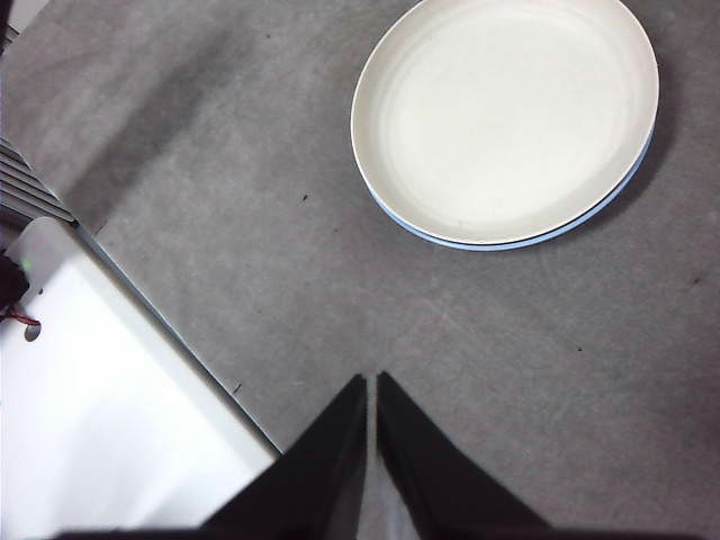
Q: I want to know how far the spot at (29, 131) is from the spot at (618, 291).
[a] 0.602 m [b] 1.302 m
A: a
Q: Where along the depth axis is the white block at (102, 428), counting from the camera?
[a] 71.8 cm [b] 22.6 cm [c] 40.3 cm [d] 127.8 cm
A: c
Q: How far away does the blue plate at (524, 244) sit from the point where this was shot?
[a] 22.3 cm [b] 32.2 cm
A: b
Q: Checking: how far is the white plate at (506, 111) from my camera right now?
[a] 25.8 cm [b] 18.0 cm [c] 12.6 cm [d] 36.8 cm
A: d
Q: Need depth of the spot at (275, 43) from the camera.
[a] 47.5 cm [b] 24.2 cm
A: a
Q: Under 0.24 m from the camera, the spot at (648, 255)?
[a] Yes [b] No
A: b
